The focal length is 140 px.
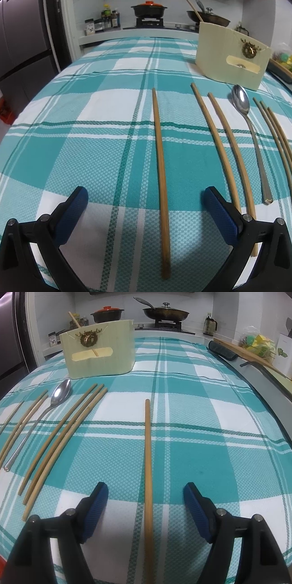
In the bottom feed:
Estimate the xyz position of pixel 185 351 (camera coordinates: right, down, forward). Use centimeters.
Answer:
(15.0, -33.5, 44.2)

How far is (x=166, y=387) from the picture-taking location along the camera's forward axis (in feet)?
0.77

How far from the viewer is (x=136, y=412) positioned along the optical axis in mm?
187

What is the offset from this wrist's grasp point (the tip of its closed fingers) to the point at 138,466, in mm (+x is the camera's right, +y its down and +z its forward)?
(-8, -17, 6)

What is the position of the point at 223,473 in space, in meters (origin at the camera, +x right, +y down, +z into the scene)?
(0.080, 0.036, 0.124)

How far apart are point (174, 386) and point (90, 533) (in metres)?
0.25

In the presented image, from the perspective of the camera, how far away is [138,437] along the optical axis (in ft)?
0.52

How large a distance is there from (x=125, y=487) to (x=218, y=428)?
0.14 m

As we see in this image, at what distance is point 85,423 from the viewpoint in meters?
0.17

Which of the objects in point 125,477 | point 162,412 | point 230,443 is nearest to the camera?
point 125,477

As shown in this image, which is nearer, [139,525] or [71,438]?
[139,525]

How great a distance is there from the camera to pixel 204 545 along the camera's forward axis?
0.08m

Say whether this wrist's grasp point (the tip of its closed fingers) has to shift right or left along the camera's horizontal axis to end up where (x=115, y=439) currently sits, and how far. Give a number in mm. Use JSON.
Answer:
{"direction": "left", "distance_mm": 35}

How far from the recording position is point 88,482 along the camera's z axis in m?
0.12

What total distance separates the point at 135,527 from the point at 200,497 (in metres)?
0.06

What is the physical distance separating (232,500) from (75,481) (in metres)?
0.16

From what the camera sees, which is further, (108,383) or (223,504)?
(108,383)

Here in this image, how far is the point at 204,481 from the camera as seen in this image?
11.9cm

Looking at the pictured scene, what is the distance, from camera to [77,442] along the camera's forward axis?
0.15 metres

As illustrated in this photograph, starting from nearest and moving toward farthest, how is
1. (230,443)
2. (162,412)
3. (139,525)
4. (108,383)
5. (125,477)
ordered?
(139,525) < (125,477) < (230,443) < (162,412) < (108,383)

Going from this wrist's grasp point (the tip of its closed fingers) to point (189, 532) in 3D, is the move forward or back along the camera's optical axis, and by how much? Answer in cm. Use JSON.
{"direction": "back", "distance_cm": 3.8}

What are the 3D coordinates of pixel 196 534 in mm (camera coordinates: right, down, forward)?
(42, 79, 87)

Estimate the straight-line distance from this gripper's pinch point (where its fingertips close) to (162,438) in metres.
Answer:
0.06

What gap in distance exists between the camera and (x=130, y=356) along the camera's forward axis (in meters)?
0.27

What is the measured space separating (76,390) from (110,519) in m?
0.24

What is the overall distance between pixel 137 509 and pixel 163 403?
15.2 cm
